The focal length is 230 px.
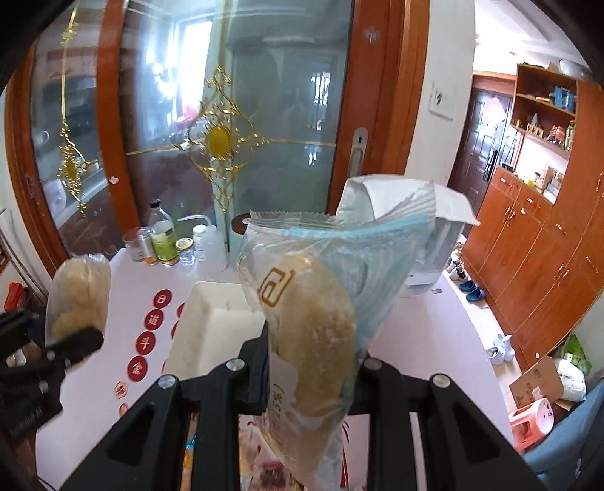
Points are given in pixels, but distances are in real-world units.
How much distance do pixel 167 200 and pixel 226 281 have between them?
0.986ft

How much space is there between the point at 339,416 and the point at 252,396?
0.104ft

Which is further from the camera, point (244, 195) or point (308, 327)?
point (244, 195)

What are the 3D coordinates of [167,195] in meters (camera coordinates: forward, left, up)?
(0.562, 0.387, 0.186)

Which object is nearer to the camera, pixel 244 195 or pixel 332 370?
pixel 332 370

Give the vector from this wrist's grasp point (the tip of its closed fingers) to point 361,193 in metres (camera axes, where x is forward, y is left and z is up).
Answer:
(0.351, -0.127, 0.181)

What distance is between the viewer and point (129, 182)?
19.86 inches

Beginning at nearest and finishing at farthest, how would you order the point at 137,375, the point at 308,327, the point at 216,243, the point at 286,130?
the point at 308,327
the point at 137,375
the point at 286,130
the point at 216,243

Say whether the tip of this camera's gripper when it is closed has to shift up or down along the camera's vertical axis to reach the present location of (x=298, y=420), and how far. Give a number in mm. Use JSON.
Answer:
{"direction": "down", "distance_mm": 21}

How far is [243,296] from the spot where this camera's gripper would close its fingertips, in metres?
0.372

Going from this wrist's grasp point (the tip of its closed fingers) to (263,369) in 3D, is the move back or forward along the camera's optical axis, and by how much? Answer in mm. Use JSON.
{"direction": "back", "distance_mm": 51}

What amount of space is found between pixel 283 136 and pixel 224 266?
1.213 ft

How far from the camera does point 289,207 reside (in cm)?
62.8

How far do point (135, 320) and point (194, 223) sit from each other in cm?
32.1

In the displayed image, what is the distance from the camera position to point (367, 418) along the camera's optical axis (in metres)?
0.338

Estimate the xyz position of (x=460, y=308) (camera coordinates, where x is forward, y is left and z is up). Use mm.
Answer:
(554, -465, -141)

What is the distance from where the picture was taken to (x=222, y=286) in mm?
457

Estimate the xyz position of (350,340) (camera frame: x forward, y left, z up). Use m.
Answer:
(0.063, -0.014, -0.023)

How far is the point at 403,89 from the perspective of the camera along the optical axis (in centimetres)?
38.4

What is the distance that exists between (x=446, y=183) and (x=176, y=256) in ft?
2.651

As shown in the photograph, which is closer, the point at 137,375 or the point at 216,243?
the point at 137,375

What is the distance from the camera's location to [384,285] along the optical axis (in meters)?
0.073

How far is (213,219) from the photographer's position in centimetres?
62.8

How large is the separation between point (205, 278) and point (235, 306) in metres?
0.145

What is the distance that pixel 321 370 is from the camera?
0.063m

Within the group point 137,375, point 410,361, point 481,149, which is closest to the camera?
point 137,375

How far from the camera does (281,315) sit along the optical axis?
0.067 meters
